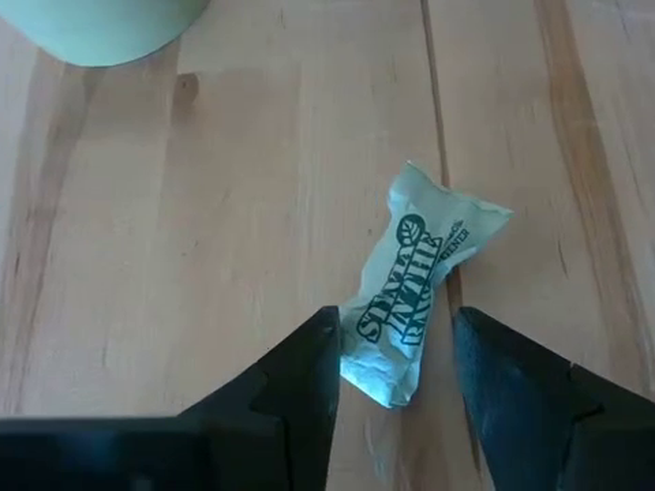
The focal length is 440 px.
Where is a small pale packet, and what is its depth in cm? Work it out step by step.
Location: (445, 222)
Opposite edges: (352, 382), (455, 192)
Size in pixels = √((455 - 352)² + (382 - 192)²) = 216 px
Real size ≈ 5.2 cm
Depth = focal length · real size / size in pixels = 440 · 5.2 / 216 = 10.6 cm
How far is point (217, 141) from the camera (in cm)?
13.8
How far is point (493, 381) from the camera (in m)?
0.08
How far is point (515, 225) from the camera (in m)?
0.12
